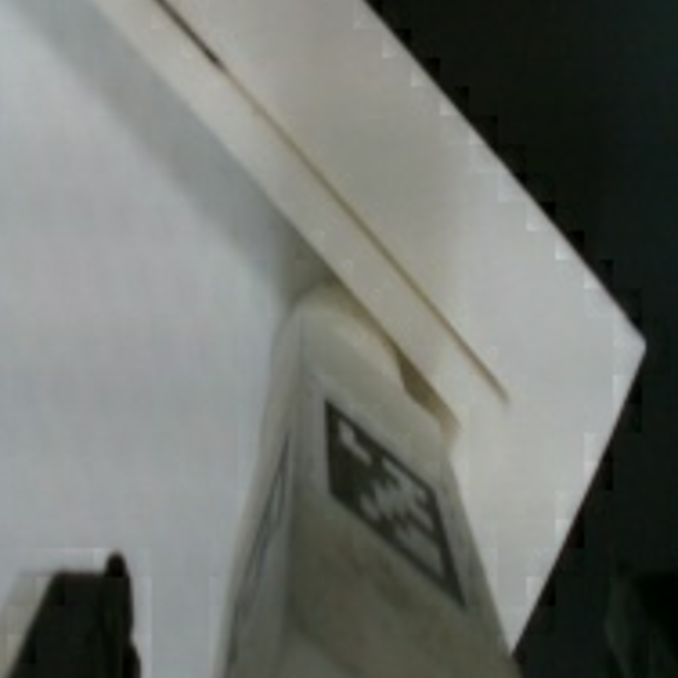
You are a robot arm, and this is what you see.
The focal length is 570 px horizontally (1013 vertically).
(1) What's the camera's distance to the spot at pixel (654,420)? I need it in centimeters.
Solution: 15.0 centimeters
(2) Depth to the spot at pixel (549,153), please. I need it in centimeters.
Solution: 14.0 centimeters
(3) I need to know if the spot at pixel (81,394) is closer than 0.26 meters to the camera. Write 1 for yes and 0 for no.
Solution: 1
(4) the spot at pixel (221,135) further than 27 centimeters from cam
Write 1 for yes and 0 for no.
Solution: 0
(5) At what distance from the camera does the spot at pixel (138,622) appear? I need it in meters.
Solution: 0.154 meters
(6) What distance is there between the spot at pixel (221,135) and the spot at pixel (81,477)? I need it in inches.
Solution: 2.8 inches
